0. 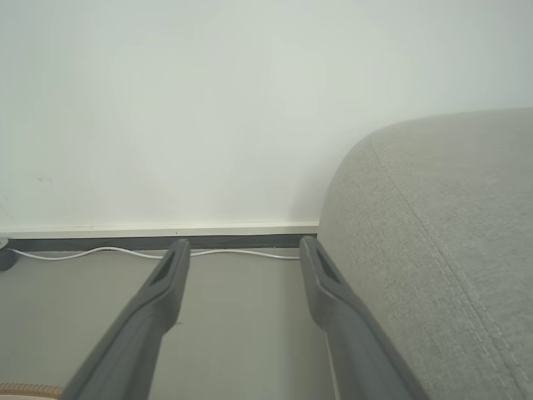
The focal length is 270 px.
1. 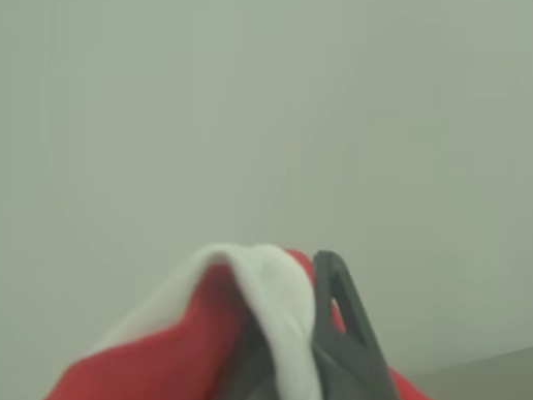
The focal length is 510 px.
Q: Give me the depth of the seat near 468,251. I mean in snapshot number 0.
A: 168 millimetres or so.
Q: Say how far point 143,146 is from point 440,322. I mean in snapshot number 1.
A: I get 558 millimetres.
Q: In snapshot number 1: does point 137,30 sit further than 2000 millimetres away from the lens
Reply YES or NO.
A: NO
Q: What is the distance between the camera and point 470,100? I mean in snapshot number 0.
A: It's about 471 millimetres away.
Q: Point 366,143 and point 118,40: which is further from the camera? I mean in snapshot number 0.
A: My answer is point 118,40.
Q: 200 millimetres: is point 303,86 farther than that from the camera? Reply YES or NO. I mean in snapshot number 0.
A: YES
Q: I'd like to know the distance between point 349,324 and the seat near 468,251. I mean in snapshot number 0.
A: About 137 millimetres.
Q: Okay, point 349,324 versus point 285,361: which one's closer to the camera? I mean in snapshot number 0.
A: Point 349,324, it seems.
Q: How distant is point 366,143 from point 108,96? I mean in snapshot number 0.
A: Estimated: 419 millimetres.
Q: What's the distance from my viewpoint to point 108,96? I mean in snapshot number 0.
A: Maybe 454 millimetres.
